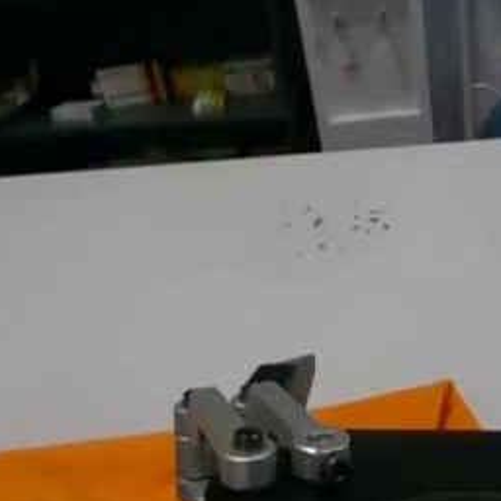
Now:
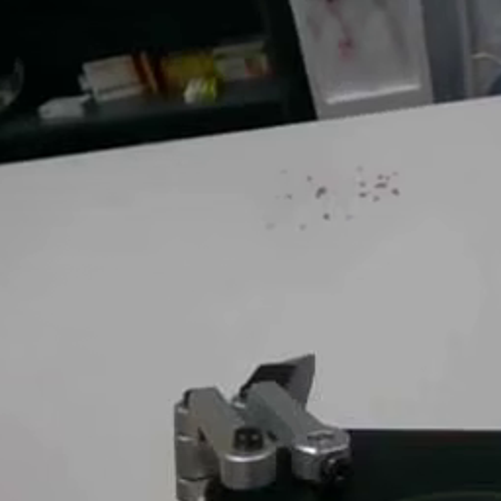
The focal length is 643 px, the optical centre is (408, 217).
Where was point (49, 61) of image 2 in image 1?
[64, 64]
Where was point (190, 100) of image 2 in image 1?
[198, 112]
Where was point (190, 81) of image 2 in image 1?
[199, 92]
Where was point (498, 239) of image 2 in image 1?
[473, 278]
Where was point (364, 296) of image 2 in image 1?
[351, 323]
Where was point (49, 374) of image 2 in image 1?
[67, 377]
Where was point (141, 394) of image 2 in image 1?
[149, 400]
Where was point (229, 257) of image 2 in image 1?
[232, 279]
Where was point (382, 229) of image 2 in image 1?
[371, 262]
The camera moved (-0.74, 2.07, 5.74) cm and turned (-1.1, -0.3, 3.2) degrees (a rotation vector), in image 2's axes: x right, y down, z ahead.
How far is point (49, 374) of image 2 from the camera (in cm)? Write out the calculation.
In image 1: (67, 377)
Lens distortion: small
Corrected for the turn = (67, 377) rotated by (1.1, 0.3, -3.2) degrees = (82, 382)
Disparity in x = 82 − 49 = 33 px
Pixels from centre = 82 − 408 = -326 px
Depth = (focal length × move right − pixels from centre × move ahead) ÷ disparity = (643 × (-0.74) − (-326) × 5.74) ÷ 33 = (-475.82 − (-1871.24)) ÷ 33 = 1395.42 ÷ 33 = 42.3 cm
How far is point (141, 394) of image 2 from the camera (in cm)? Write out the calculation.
In image 1: (149, 400)
Lens distortion: small
Corrected for the turn = (149, 400) rotated by (1.1, 0.3, -3.2) degrees = (164, 400)
Disparity in x = 164 − 141 = 23 px
Pixels from centre = 164 − 408 = -244 px
Depth = (focal length × move right − pixels from centre × move ahead) ÷ disparity = (643 × (-0.74) − (-244) × 5.74) ÷ 23 = (-475.82 − (-1400.56)) ÷ 23 = 924.74 ÷ 23 = 40.2 cm
